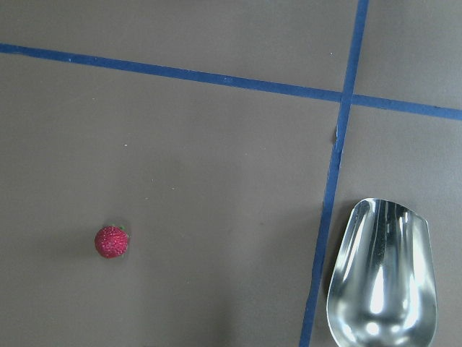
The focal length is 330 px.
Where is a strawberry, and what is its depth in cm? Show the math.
Location: (111, 240)
Opposite edges: (111, 225), (111, 257)
Span in pixels = 257 - 225 = 32 px
Real span ≈ 3.1 cm
Distance = focal length * real span / span in pixels = 330 * 3.1 / 32 = 32.0 cm
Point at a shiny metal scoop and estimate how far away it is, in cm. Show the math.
Location: (382, 290)
Opposite edges: (333, 272), (432, 272)
Span in pixels = 432 - 333 = 99 px
Real span ≈ 9.3 cm
Distance = focal length * real span / span in pixels = 330 * 9.3 / 99 = 31.0 cm
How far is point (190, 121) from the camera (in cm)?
34.1
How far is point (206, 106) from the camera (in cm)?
34.0
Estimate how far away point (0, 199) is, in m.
0.35
